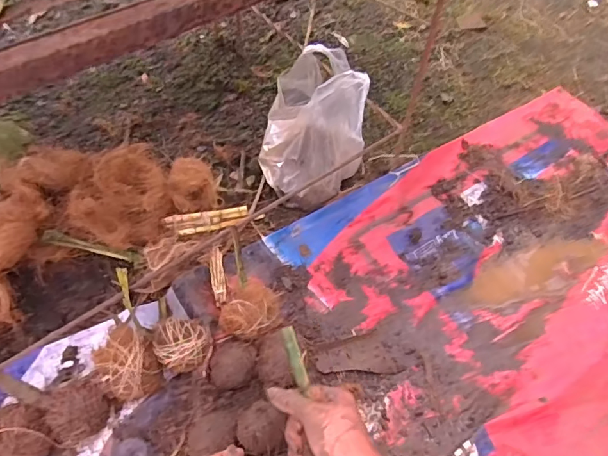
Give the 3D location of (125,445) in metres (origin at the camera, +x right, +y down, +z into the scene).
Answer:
(-0.239, 0.291, 0.624)

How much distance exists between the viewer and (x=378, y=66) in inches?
45.52

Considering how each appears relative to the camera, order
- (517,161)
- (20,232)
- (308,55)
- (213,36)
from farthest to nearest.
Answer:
(213,36) → (517,161) → (308,55) → (20,232)

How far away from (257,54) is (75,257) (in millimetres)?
657

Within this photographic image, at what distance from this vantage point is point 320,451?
44.1 centimetres

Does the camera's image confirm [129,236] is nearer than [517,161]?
Yes

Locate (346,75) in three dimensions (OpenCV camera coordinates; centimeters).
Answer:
(7.2, -25.5, 77.9)

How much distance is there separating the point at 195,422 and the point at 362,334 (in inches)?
11.06

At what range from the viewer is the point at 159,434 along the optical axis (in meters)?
0.64

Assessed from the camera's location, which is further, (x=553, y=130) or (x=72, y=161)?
(x=553, y=130)

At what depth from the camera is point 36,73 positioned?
33.1 cm

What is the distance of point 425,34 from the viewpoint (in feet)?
4.09

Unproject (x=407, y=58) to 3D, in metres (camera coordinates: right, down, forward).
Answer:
(0.262, -0.428, 1.178)

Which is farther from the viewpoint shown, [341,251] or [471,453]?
[341,251]

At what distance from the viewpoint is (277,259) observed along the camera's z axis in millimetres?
797

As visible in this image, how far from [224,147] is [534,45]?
98.5 cm

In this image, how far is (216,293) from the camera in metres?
0.73

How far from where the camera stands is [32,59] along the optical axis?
0.33 meters

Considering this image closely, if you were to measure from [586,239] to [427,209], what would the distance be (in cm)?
30.0

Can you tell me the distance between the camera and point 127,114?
0.97 meters

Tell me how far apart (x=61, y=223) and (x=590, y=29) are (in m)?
1.55

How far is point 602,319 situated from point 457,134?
462mm

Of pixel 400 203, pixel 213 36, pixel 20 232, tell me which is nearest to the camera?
pixel 20 232
